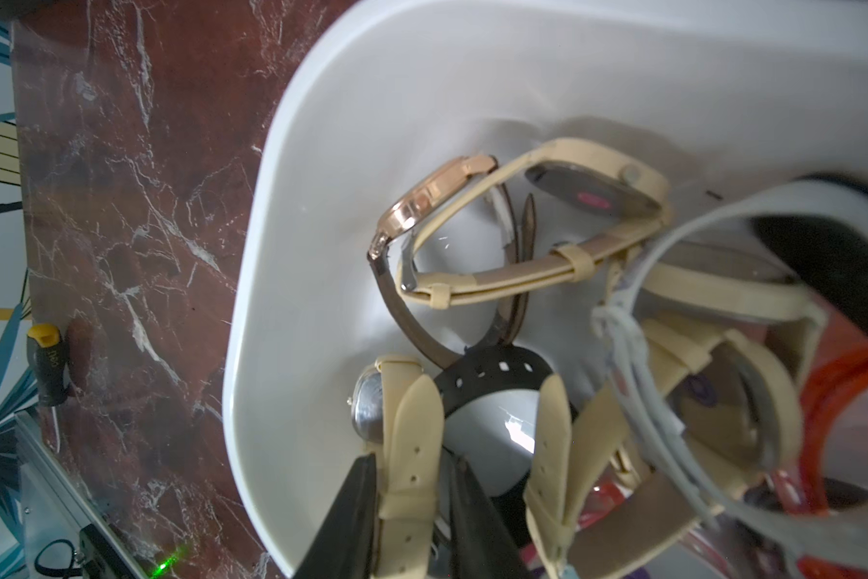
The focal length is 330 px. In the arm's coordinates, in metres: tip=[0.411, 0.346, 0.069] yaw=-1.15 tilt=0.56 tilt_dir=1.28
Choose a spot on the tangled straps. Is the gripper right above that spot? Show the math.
Tangled straps: pixel (681, 347)
Spot straight below the gripper: (460, 401)
Offset right in the image ≈ 0.064 m
Offset up in the image ≈ 0.038 m
Image right, in the arm's axes = (cos(yaw), sin(yaw)) = (cos(-1.15), sin(-1.15)) = (0.408, -0.913)
Image up, in the arm's axes = (-sin(yaw), cos(yaw)) = (0.913, 0.408)
Move = offset right · image right + offset up · image up = 0.064 · (0.408, -0.913) + 0.038 · (0.913, 0.408) = (0.061, -0.043) m
New position = tip + move = (0.411, 0.346) + (0.061, -0.043) = (0.472, 0.303) m
Distance to move = √(0.061² + (-0.043)²) = 0.075 m
Lined up (within 0.02 m)? 0.075 ≥ 0.02, so no
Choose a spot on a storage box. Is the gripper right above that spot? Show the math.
Storage box: pixel (303, 151)
Spot straight below the gripper: (460, 401)
Offset right in the image ≈ -0.027 m
Offset up in the image ≈ 0.084 m
Image right, in the arm's axes = (cos(yaw), sin(yaw)) = (cos(-1.15), sin(-1.15)) = (0.408, -0.913)
Image up, in the arm's axes = (-sin(yaw), cos(yaw)) = (0.913, 0.408)
Move = offset right · image right + offset up · image up = -0.027 · (0.408, -0.913) + 0.084 · (0.913, 0.408) = (0.066, 0.059) m
New position = tip + move = (0.411, 0.346) + (0.066, 0.059) = (0.477, 0.405) m
Distance to move = √(0.066² + 0.059²) = 0.089 m
Lined up (within 0.02 m)? 0.089 ≥ 0.02, so no
